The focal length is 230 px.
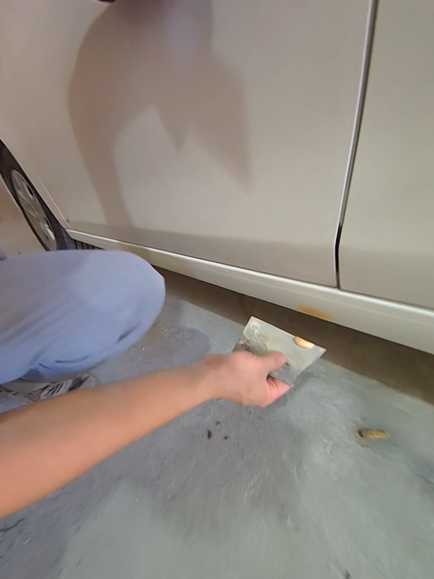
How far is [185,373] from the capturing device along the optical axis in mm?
278

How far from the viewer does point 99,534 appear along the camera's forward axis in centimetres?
32.2

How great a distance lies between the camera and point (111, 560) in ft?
0.98

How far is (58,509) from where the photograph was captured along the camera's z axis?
1.153 feet

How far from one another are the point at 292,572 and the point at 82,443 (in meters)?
0.28

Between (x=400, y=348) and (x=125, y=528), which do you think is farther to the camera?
(x=400, y=348)

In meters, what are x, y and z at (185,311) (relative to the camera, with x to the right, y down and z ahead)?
(-0.101, 0.070, 0.749)

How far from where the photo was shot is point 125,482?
0.37 meters

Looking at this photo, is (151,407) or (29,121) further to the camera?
(29,121)

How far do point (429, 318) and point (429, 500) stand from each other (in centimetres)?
26.5

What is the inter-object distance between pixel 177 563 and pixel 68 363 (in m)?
0.28

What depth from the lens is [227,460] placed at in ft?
1.24

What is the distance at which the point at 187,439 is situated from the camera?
415 millimetres

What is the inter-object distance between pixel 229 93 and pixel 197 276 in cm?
33.5

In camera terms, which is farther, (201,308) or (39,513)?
(201,308)

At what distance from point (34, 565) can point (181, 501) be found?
0.649 ft

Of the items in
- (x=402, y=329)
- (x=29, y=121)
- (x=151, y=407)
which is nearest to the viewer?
(x=151, y=407)

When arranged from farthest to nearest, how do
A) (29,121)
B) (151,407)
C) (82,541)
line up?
(29,121) > (82,541) > (151,407)

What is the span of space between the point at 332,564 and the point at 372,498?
9.9cm

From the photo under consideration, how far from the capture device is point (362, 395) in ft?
1.48

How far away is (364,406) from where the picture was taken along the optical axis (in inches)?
16.99

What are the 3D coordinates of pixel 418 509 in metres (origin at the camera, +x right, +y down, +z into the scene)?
(0.264, 0.288, 0.305)

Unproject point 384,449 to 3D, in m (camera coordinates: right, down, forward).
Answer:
(0.265, 0.252, 0.368)
